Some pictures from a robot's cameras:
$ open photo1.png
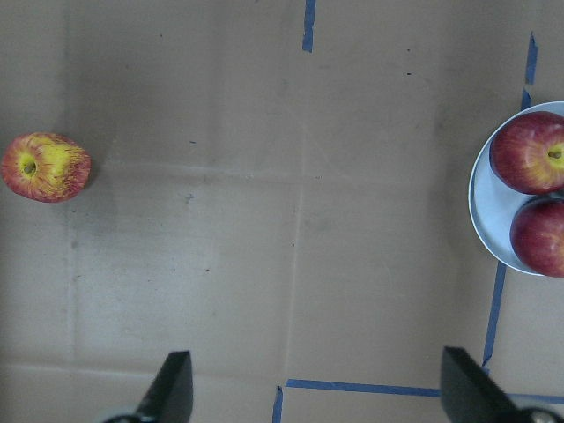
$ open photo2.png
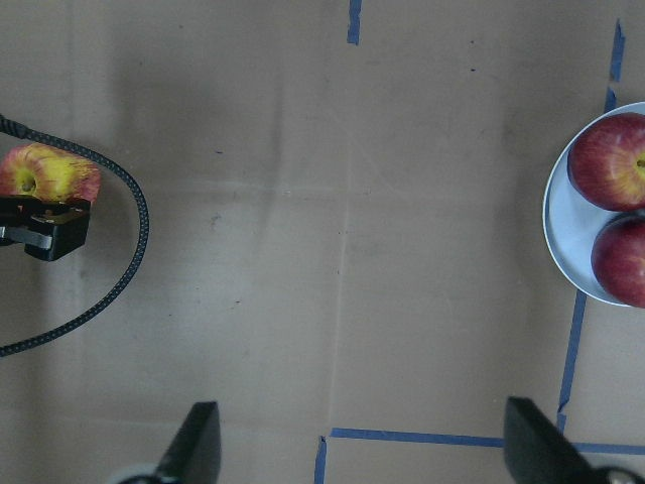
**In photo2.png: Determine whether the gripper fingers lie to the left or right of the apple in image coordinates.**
left

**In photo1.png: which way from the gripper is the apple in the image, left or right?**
left

